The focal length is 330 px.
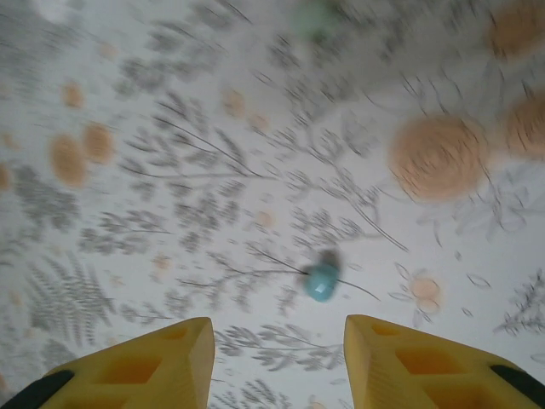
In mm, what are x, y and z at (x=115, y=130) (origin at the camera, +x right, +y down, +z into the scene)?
(-110, -50, 227)

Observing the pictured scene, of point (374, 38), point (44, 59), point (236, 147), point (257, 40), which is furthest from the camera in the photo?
point (44, 59)

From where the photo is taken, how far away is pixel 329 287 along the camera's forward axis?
0.177 meters

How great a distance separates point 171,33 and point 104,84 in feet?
0.217

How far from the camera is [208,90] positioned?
0.187 metres

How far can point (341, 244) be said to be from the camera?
0.178m

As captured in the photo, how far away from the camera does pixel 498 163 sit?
0.452 feet

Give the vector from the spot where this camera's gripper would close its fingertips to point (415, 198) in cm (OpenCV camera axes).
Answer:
(6.5, -3.8, 6.3)

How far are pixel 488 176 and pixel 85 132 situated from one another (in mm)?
253

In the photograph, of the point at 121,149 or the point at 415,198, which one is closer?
the point at 415,198

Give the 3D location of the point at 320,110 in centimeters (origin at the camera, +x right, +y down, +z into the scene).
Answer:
(2.2, -4.6, 16.4)

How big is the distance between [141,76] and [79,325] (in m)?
0.252

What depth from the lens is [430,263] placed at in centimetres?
16.1

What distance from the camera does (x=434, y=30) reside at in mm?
134

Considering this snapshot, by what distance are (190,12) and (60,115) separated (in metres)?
0.139

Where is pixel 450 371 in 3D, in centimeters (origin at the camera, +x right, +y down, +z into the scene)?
(3.5, 3.4, 6.6)

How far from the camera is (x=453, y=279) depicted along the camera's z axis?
0.520 feet

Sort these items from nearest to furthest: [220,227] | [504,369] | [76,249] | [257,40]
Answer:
[504,369], [257,40], [220,227], [76,249]

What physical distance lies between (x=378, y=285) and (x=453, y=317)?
38mm

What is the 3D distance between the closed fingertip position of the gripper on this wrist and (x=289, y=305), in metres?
0.115

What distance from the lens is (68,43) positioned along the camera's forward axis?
223 mm

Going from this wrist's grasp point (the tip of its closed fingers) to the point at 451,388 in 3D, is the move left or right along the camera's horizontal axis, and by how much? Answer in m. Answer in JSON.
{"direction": "right", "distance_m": 0.030}

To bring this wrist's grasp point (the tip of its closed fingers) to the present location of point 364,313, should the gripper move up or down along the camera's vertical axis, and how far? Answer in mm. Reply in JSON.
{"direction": "down", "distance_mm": 25}

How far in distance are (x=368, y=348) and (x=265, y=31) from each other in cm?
15.1

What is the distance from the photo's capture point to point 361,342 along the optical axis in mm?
77

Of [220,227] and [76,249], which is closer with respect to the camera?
[220,227]

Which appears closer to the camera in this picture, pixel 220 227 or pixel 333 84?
pixel 333 84
